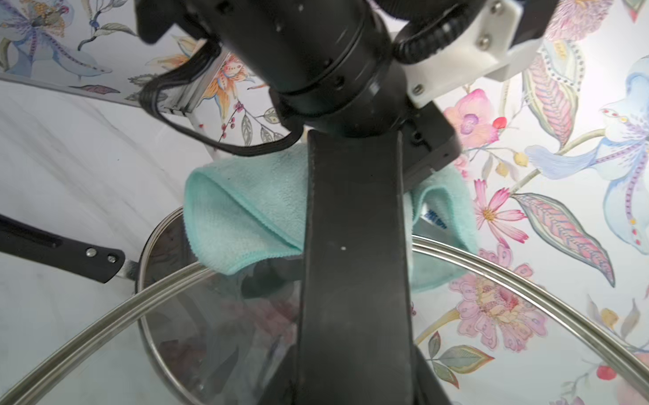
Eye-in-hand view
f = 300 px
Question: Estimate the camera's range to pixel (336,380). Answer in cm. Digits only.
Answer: 7.1

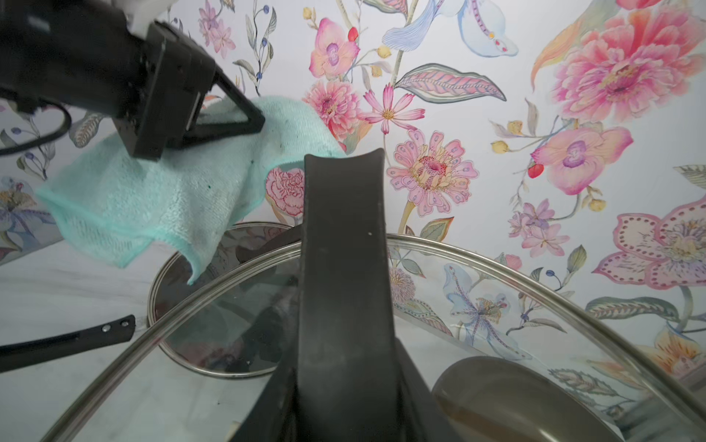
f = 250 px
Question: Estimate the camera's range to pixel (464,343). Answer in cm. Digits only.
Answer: 52.6

